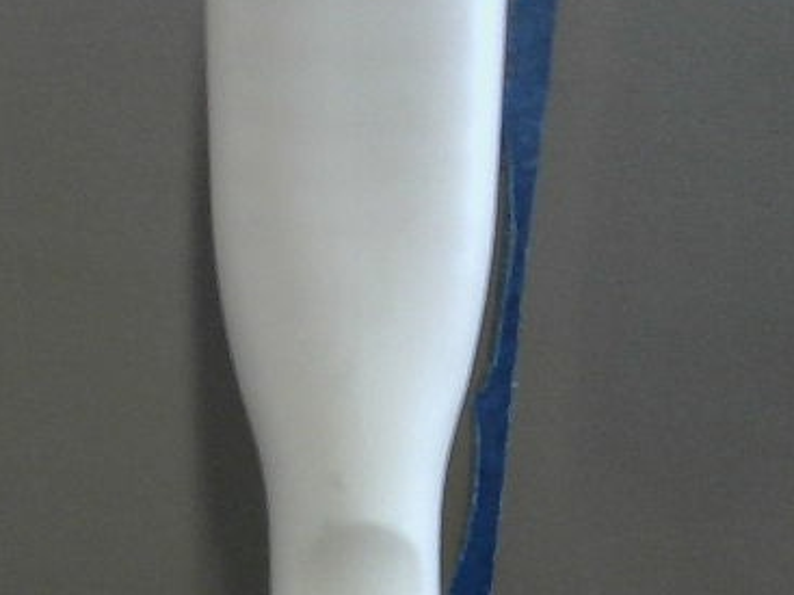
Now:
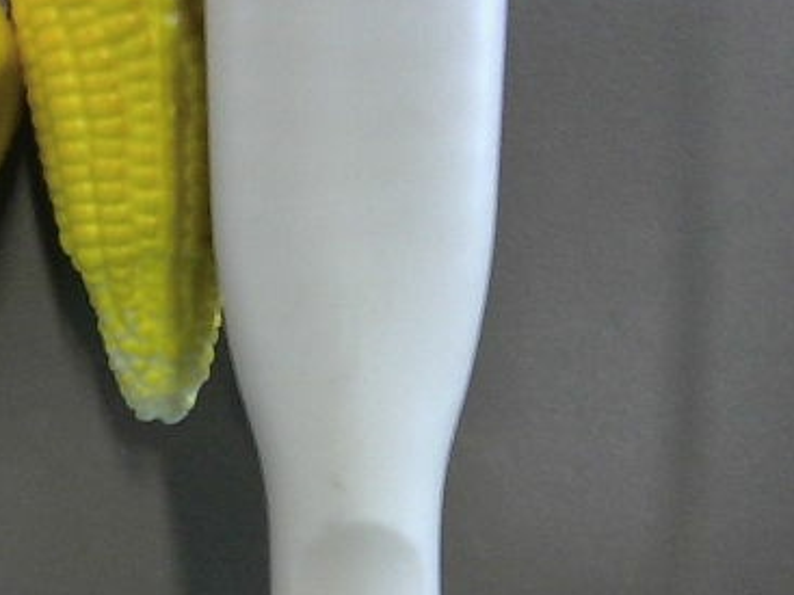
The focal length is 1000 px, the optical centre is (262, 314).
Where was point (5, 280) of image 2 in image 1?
out of view
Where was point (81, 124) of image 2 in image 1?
out of view
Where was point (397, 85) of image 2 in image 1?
moved
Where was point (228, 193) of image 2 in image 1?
moved
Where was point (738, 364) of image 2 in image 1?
out of view
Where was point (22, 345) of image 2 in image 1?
out of view
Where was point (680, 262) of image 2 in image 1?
out of view
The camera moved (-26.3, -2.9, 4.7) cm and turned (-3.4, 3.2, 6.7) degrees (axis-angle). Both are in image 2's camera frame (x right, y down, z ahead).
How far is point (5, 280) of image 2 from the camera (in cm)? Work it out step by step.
In image 1: out of view, so can't triangulate
Estimated depth: about 22.4 cm
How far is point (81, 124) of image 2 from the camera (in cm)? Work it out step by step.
In image 1: out of view, so can't triangulate
Estimated depth: about 16.0 cm
